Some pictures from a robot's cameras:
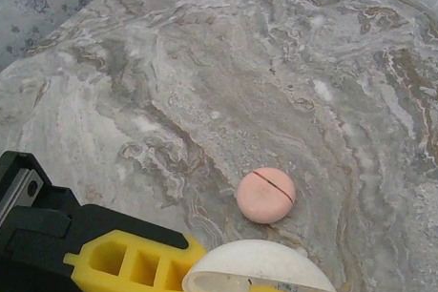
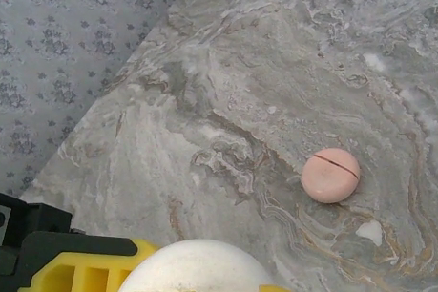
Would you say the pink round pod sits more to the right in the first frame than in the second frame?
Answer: no
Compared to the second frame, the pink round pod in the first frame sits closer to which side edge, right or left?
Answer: left
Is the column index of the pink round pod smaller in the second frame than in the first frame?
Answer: no
